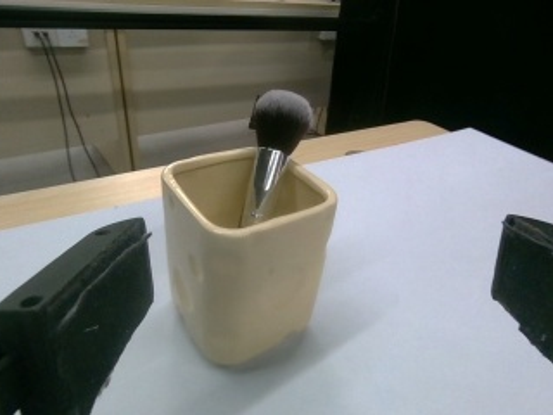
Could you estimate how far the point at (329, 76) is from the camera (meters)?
Around 1.937 m.
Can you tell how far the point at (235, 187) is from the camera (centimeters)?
25.4 cm.
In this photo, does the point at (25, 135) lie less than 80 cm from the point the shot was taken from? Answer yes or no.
no
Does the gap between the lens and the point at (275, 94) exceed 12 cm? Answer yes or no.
yes
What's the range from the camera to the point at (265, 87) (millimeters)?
Its depth is about 1727 mm.
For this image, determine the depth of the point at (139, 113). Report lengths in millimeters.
Somewhere near 1439 mm.
